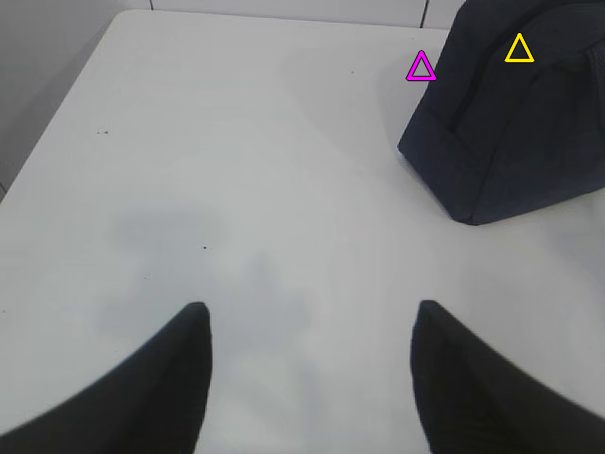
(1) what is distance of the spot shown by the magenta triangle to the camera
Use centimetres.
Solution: Approx. 63.0 centimetres
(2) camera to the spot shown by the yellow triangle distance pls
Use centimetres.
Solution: Approx. 34.9 centimetres
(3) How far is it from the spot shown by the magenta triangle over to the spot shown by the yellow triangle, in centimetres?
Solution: Approx. 29.1 centimetres
